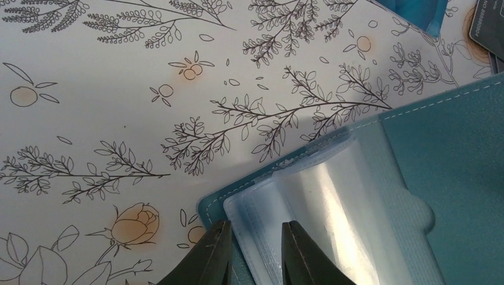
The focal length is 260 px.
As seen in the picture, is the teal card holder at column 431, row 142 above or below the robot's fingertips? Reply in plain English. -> In the picture, the teal card holder at column 431, row 142 is above the robot's fingertips.
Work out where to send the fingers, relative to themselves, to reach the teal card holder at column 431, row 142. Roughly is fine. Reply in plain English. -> I'd say 76 millimeters right, 24 millimeters up and 30 millimeters forward.
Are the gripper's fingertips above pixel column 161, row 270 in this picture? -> Yes.
